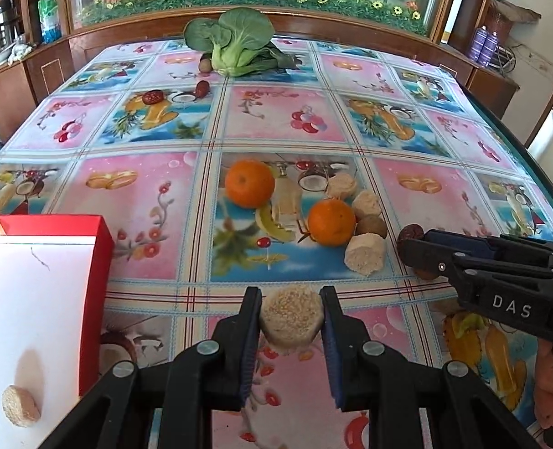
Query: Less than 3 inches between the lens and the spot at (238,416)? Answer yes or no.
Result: No
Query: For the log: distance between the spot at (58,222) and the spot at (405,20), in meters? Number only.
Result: 1.530
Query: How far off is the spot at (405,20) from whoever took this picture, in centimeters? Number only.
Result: 99.9
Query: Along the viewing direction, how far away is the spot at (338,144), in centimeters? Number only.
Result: 27.2
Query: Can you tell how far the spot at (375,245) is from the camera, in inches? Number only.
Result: 6.6
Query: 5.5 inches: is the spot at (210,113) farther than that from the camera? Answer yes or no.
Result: Yes
